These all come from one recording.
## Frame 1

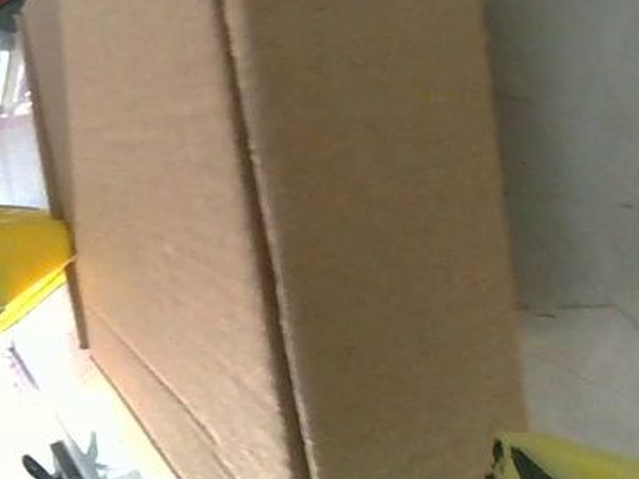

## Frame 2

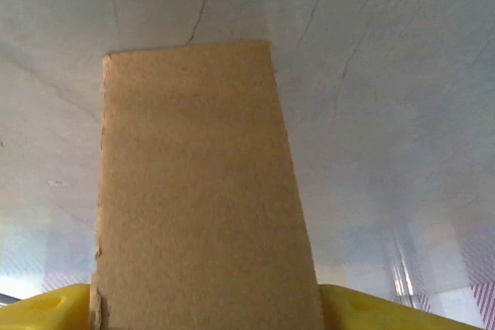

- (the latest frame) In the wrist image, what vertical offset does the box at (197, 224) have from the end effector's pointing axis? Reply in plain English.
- You need 25 mm up.
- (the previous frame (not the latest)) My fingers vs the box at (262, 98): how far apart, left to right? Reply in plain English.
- Just about 4 mm to the right.
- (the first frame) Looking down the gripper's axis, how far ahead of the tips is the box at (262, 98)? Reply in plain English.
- 20 mm more.
